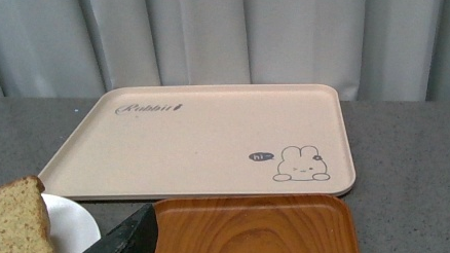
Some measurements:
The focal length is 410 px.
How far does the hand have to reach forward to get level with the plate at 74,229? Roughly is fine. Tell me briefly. 21cm forward.
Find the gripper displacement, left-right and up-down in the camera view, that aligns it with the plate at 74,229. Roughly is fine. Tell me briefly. The offset is 21cm left and 21cm down.
